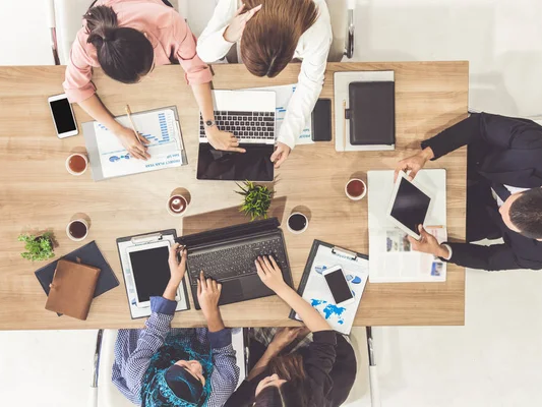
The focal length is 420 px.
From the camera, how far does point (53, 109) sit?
1.63 m

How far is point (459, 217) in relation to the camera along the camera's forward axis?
5.47ft

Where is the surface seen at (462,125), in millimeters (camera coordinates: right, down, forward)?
(715, -291, 1592)

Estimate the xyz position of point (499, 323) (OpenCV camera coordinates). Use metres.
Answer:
(1.32, 0.69, 2.45)

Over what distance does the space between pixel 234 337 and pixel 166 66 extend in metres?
1.20

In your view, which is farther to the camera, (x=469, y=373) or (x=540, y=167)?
(x=469, y=373)

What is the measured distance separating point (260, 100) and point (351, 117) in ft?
1.17

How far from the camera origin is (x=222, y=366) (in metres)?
1.73

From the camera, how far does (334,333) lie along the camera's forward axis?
166cm

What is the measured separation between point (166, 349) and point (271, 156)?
2.96ft

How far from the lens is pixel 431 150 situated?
1588 millimetres

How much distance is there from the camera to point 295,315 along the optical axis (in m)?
1.66

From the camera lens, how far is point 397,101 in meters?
1.64

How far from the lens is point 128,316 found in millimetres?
1673

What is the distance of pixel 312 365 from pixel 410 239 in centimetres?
63

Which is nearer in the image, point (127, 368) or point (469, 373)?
point (127, 368)

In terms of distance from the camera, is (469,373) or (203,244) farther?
(469,373)

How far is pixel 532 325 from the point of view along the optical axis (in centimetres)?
245

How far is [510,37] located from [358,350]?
1.97 metres

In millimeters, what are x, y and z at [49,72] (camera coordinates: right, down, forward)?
(-873, -515, 1633)

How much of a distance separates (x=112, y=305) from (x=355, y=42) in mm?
1912
